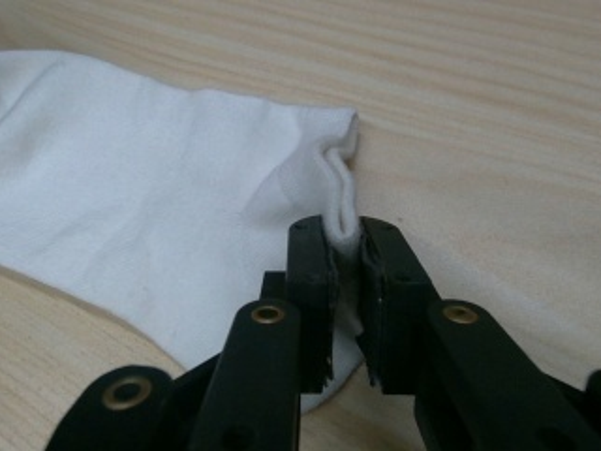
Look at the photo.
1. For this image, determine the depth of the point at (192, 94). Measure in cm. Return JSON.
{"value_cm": 15.0}
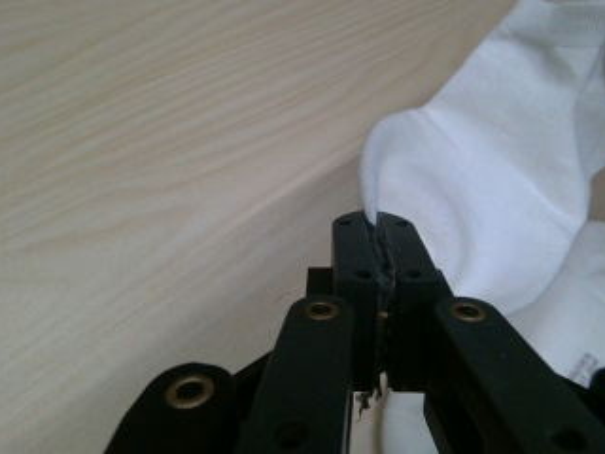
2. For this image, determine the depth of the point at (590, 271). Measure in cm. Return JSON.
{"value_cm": 20.4}
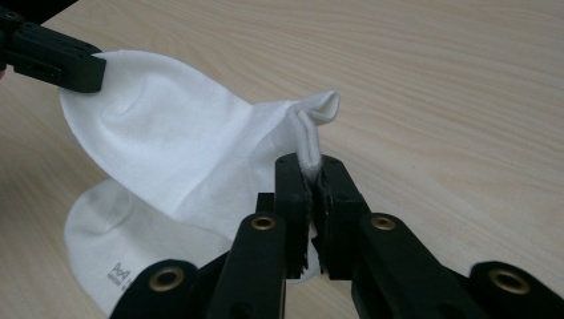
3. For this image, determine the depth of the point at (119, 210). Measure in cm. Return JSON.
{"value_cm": 21.3}
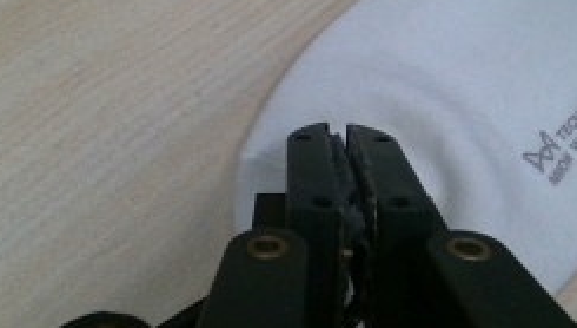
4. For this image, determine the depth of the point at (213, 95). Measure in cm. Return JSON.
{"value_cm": 12.1}
